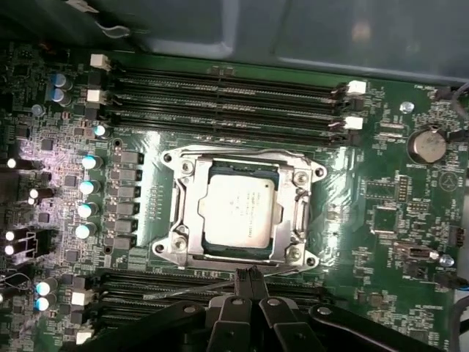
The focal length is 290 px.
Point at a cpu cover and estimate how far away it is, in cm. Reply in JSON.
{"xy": [192, 192], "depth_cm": 17.4}
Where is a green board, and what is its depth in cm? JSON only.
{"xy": [380, 182], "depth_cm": 18.2}
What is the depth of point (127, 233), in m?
0.18
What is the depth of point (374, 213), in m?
0.18
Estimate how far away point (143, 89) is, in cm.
17.7
